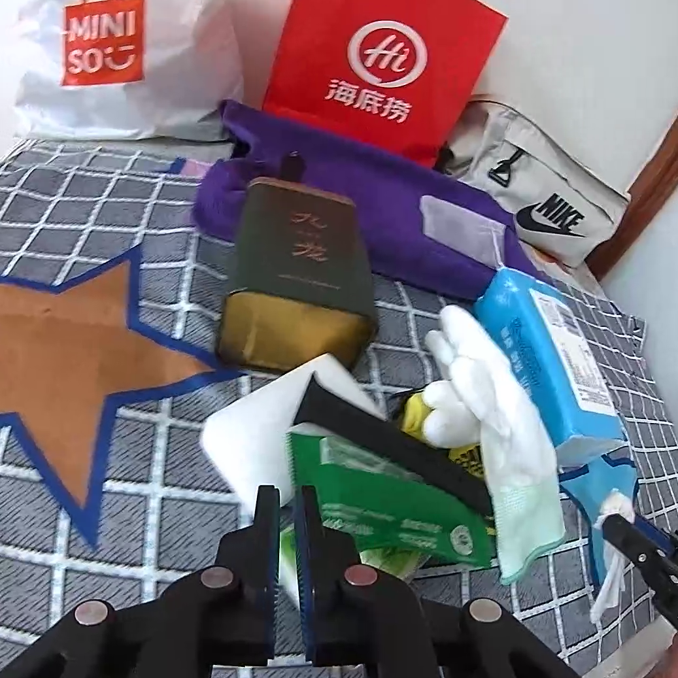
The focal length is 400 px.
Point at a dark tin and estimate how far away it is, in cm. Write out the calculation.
Position in the image: (297, 275)
Edge pixels: (229, 266), (373, 296)
Apparent size = √((373 - 229)² + (296 - 266)²) = 147 px
Physical size ≈ 7.6 cm
Depth = focal length · physical size / apparent size = 400 · 7.6 / 147 = 20.7 cm
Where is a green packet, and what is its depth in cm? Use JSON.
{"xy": [388, 510], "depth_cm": 17.3}
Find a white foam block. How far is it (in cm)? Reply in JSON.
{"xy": [257, 425], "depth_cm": 17.9}
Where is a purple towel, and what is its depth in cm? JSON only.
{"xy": [395, 216], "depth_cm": 38.0}
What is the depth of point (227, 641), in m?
0.063
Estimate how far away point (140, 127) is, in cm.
32.0
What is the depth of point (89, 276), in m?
0.237
